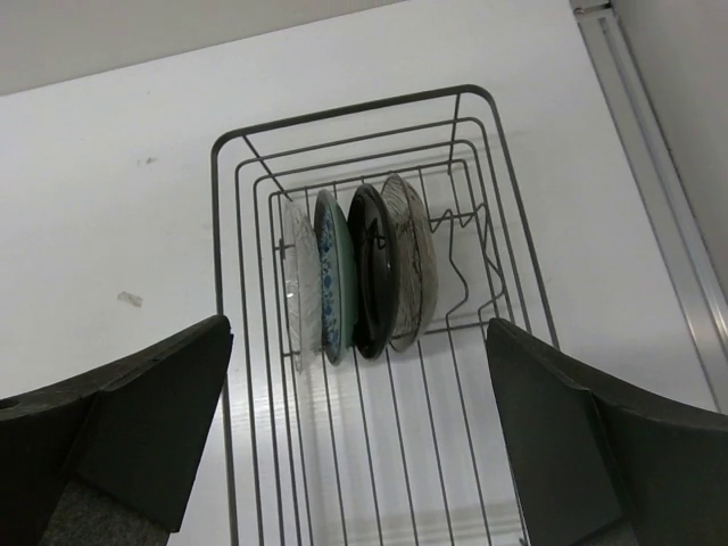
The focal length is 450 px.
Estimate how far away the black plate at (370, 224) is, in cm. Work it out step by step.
True size ≈ 13.7 cm
Opposite edges: (369, 184), (379, 355)
Size in pixels = √((379 - 369)² + (355 - 184)²) = 171 px
Depth = focal length · true size / size in pixels = 450 · 13.7 / 171 = 36.1 cm
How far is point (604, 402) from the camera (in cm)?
7.8
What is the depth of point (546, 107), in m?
0.484
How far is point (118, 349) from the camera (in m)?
0.472
